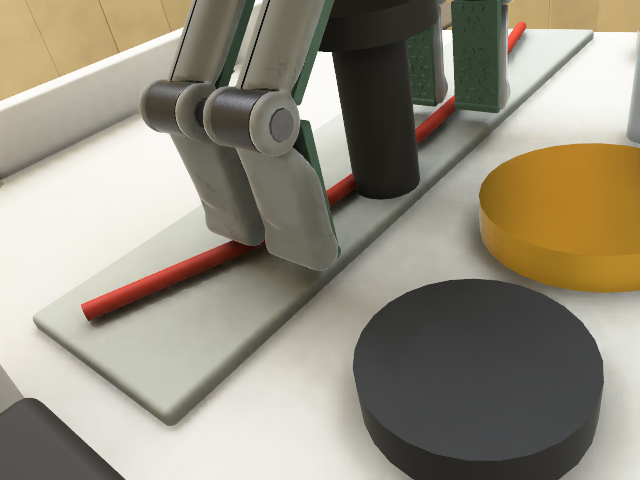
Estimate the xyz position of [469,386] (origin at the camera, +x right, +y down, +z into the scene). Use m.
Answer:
(0.033, 0.032, 0.123)

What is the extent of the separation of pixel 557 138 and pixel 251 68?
5.99 inches

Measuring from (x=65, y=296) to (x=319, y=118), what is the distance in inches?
6.46

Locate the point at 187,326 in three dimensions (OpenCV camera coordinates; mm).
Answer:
(-41, 27, 171)

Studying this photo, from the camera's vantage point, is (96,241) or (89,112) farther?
(89,112)

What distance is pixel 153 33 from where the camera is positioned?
261.6 centimetres

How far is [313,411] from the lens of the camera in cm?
14.2

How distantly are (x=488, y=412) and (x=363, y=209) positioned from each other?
10.5 centimetres

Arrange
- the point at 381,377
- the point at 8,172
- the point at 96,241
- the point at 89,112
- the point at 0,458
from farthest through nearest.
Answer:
the point at 89,112, the point at 8,172, the point at 96,241, the point at 381,377, the point at 0,458

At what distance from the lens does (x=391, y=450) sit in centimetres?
12.2

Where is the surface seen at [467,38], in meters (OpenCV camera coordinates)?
(0.060, -0.082, 0.226)

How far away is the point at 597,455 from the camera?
118 mm

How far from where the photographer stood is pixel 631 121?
220mm

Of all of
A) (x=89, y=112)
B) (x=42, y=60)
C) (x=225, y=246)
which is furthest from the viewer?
(x=42, y=60)

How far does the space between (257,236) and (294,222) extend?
31mm

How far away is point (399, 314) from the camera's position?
146mm

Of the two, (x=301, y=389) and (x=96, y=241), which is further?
(x=96, y=241)

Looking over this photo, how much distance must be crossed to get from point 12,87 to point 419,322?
249.7cm

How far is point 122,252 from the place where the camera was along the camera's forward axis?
22.5 cm

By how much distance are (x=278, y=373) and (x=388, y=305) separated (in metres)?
0.036

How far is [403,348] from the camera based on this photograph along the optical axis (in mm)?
136

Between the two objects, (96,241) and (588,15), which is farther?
(588,15)

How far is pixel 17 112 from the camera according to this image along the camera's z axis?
0.315m
